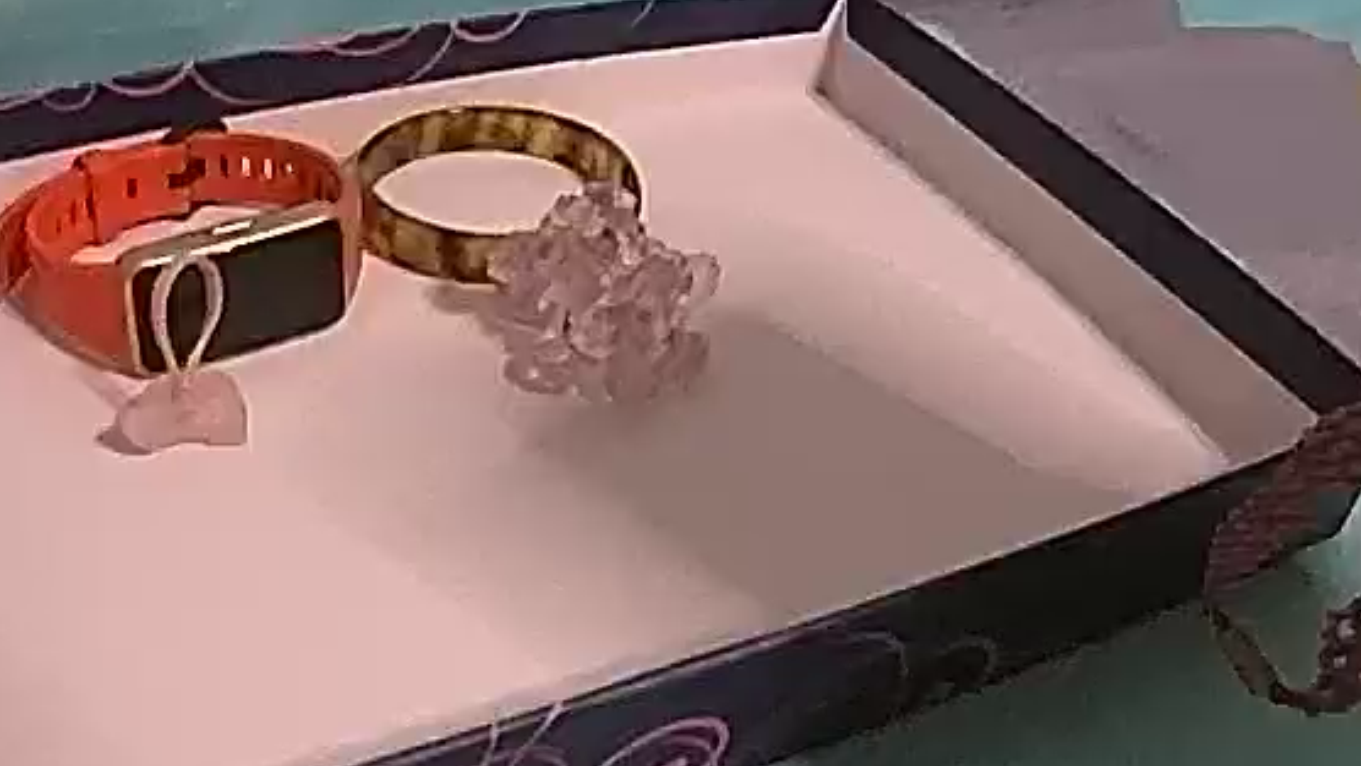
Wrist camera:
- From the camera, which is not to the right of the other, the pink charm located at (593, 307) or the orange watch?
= the orange watch
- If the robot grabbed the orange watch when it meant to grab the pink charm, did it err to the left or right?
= left
